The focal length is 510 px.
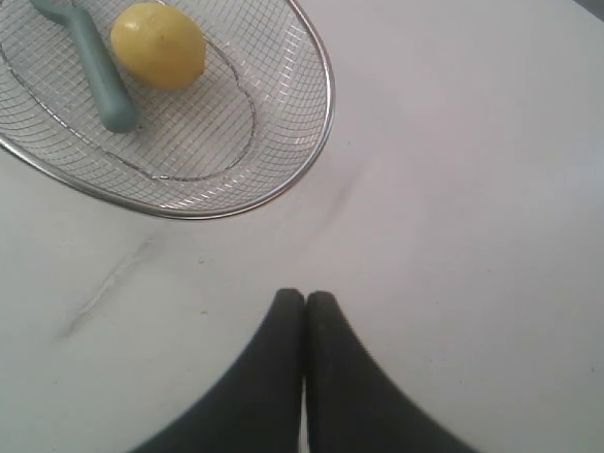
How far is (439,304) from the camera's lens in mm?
392

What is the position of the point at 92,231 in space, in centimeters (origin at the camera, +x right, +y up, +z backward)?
(-14.3, -0.3, -34.9)

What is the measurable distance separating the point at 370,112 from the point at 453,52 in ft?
0.370

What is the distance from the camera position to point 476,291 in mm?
402

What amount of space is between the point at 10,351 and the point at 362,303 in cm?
23.1

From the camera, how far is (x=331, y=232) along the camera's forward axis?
15.33 inches

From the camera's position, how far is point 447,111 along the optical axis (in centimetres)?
44.7

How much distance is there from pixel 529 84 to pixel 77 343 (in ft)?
1.437

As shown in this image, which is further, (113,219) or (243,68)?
(243,68)

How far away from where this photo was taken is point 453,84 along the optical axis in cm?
45.7

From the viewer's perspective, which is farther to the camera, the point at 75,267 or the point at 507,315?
the point at 507,315

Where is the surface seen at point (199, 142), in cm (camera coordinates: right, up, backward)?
(-7.8, 6.4, -38.7)

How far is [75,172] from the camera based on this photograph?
35.6 cm

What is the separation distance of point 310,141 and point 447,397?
20.9 centimetres

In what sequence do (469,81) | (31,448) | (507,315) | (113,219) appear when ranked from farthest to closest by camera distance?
(469,81), (507,315), (113,219), (31,448)

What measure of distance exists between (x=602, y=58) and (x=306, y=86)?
328mm

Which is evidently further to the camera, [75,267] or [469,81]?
[469,81]

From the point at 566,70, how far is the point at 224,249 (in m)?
0.377

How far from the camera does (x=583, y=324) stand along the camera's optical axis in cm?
41.4

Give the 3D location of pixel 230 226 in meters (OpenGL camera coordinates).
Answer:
(-0.052, 0.000, -0.372)

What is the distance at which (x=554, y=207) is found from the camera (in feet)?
1.448

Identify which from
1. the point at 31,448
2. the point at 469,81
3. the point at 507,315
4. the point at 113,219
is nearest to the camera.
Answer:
the point at 31,448

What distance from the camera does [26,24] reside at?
38.1 cm
